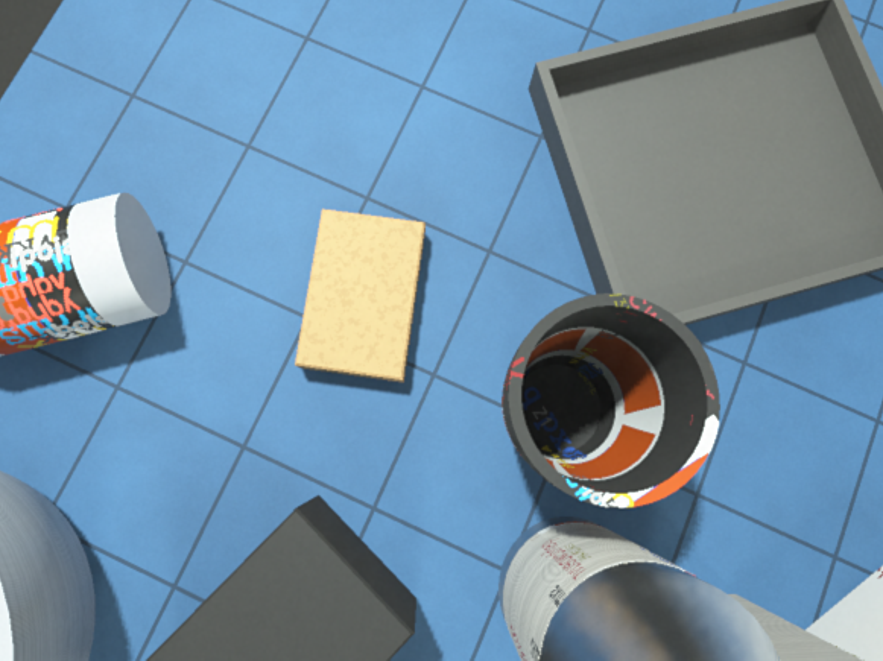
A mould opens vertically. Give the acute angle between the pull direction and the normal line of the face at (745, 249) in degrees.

0

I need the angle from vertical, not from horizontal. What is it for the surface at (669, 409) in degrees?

4

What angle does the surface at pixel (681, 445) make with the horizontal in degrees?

88

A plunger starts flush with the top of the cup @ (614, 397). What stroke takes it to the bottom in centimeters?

7.6

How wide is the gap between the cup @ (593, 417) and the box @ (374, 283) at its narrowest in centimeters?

3.6

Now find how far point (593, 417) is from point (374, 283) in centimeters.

9.3

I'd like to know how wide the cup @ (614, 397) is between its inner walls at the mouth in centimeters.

4.7

